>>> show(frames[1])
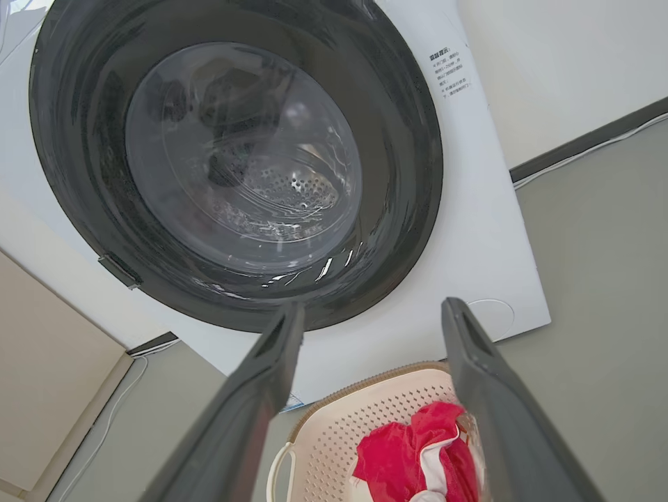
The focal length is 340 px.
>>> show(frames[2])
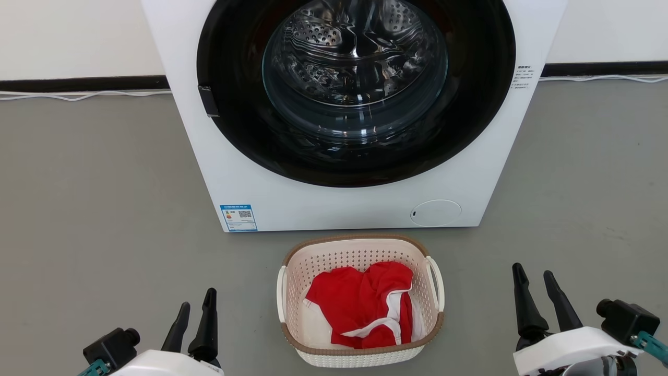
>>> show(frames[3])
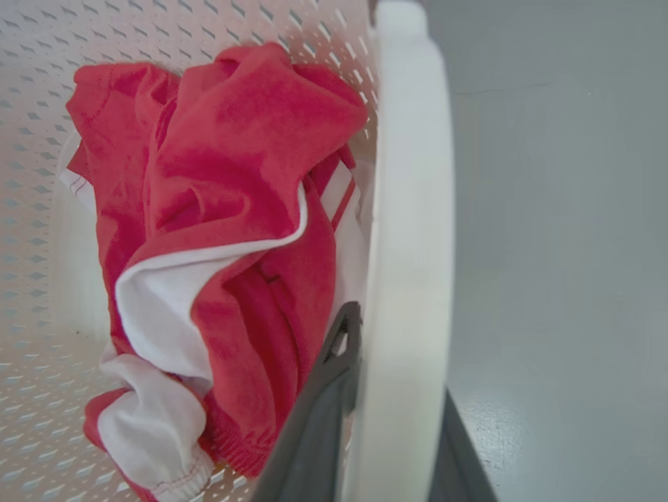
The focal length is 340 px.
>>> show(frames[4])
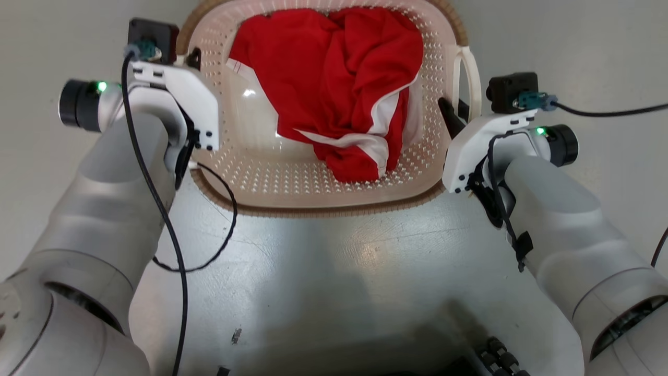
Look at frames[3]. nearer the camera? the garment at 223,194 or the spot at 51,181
The garment at 223,194.

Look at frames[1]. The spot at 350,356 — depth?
Roughly 63.1 cm.

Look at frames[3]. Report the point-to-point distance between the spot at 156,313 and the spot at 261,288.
Roughly 3.4 cm.

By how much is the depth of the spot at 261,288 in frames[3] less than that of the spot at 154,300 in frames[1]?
47.4 cm.

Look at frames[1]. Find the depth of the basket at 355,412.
Roughly 53.7 cm.

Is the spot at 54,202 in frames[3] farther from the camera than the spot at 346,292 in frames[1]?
No.

